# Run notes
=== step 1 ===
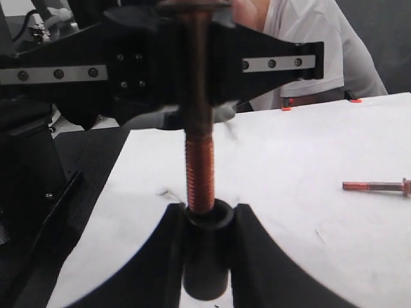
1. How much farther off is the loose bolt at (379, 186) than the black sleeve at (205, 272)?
26.9 cm
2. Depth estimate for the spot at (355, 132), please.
53.0 cm
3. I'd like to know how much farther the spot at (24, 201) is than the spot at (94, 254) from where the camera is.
7.2 cm
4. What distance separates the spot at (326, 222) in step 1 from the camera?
32.8 cm
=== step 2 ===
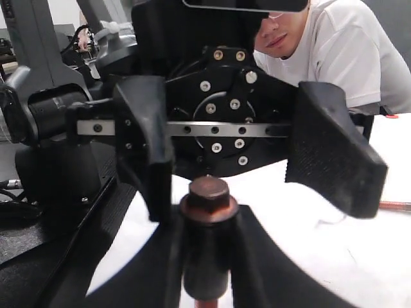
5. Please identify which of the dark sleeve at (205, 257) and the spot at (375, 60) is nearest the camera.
The dark sleeve at (205, 257)
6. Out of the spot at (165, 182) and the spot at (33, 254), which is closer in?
The spot at (165, 182)
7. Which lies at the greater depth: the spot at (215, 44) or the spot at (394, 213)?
The spot at (394, 213)
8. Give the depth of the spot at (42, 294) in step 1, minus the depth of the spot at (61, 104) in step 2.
-10.4 cm
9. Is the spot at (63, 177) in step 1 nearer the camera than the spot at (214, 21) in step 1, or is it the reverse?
The spot at (214, 21) in step 1
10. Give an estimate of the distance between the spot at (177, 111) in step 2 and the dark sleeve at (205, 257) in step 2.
8.5 cm
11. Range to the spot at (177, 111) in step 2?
16.7 cm
